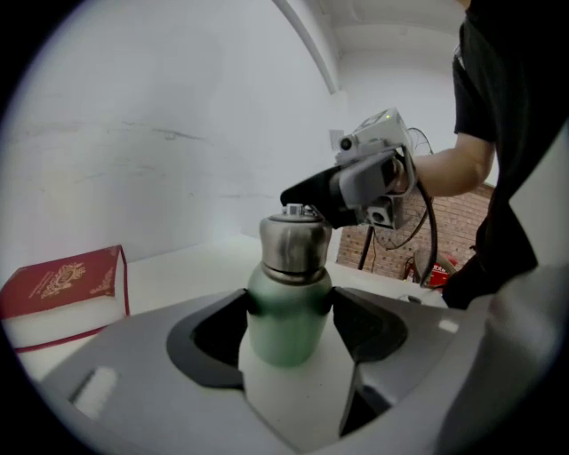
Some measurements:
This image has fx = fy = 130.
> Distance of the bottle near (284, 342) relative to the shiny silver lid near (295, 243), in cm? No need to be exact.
~9 centimeters
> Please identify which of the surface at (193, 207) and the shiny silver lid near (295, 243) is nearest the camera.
The shiny silver lid near (295, 243)
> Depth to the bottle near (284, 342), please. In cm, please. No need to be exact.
~10 centimeters
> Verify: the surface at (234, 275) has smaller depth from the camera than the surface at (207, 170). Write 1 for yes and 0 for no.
1
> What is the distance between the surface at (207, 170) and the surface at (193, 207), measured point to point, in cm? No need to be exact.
~11 centimeters
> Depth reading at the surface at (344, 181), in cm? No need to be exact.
~8 centimeters
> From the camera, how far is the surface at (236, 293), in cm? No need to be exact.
~10 centimeters
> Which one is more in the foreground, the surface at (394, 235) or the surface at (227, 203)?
The surface at (227, 203)
